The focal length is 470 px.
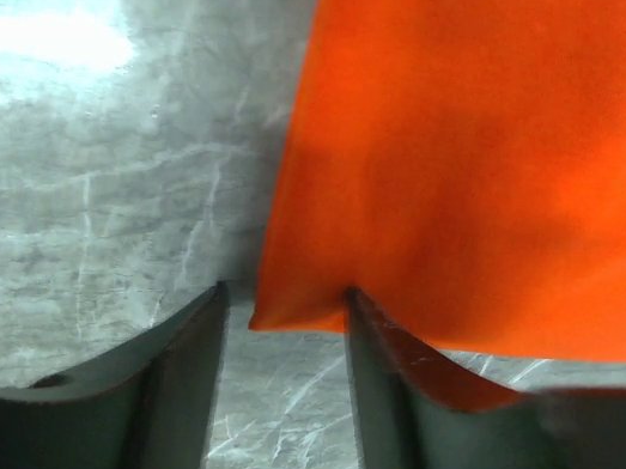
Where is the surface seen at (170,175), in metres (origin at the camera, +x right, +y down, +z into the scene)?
(-0.038, -0.016, 0.123)

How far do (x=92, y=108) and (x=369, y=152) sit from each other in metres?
0.07

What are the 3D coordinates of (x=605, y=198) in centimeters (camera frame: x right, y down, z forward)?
(7.9, -1.0, 12.7)

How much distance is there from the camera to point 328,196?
12.6 centimetres

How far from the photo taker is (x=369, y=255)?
137 mm

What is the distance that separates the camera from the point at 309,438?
209mm

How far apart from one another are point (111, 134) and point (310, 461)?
178 mm

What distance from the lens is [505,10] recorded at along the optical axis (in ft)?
0.32

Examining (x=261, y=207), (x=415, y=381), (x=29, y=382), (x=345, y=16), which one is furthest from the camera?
(x=29, y=382)

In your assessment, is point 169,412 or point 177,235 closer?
point 169,412

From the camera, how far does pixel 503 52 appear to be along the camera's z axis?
0.10 m

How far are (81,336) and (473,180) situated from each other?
0.435 feet

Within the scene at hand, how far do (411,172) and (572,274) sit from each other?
2.52 inches

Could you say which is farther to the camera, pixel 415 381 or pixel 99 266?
pixel 99 266

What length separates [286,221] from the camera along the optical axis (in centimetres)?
13.1

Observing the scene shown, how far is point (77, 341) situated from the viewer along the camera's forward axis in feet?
0.51

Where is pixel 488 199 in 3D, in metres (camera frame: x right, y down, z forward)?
(0.047, -0.009, 0.126)

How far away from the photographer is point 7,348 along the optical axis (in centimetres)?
15.4

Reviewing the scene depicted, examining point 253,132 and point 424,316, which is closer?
point 253,132

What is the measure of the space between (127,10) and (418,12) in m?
0.06

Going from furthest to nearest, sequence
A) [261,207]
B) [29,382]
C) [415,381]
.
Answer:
[29,382]
[261,207]
[415,381]

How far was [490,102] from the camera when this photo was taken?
0.11m
